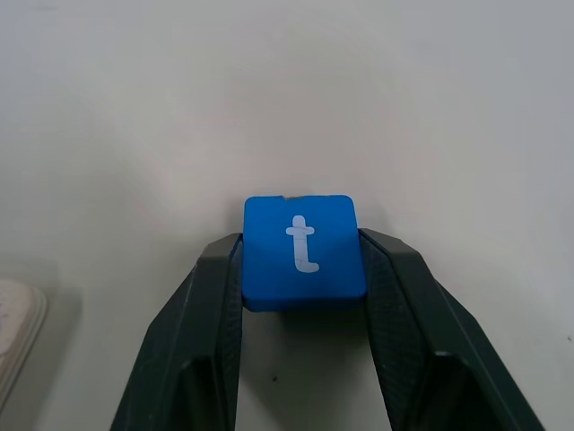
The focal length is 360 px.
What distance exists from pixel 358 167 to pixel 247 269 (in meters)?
0.054

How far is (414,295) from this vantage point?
6.5 centimetres

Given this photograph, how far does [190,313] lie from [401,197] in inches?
3.08

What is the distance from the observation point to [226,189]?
11.5 cm

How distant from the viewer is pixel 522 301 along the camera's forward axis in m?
0.099

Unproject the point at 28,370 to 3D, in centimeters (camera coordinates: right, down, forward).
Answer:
(-6.3, 3.9, 8.7)

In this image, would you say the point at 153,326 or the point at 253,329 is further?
the point at 253,329

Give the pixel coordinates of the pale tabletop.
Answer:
[287, 89]

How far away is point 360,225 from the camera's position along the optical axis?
112 mm

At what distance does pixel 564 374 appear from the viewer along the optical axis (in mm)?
90

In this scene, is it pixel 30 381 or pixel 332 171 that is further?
pixel 332 171

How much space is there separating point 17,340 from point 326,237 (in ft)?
0.263

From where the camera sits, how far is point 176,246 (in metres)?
0.106

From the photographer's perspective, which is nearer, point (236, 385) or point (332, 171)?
point (236, 385)

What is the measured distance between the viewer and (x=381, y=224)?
0.366 ft

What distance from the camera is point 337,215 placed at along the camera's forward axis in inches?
3.85

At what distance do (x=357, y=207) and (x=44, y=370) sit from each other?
0.318 ft

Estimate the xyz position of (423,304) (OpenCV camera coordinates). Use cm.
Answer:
(2.6, 1.6, 6.4)
